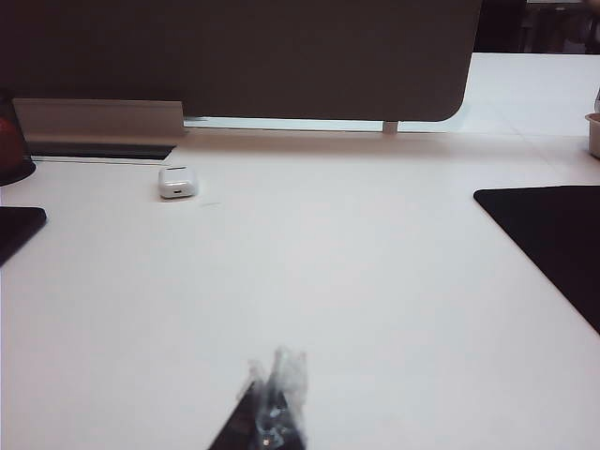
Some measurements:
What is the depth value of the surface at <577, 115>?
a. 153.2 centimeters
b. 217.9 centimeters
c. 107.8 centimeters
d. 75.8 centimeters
d.

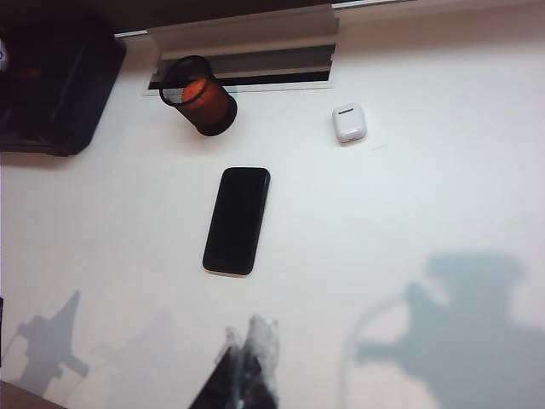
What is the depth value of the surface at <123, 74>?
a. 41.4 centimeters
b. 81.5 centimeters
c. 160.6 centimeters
b.

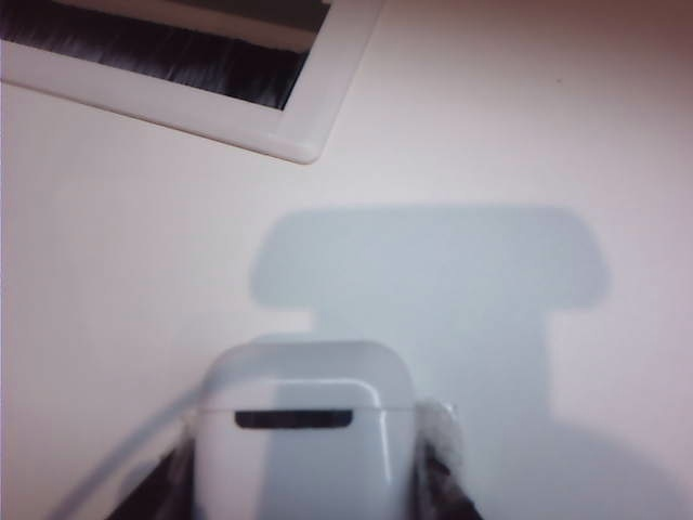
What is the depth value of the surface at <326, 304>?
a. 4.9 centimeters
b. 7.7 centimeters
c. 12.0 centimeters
c.

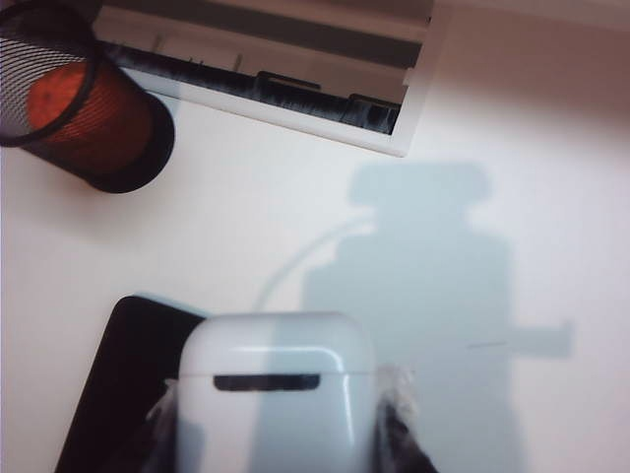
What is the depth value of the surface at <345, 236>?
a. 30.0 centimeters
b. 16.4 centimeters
a.

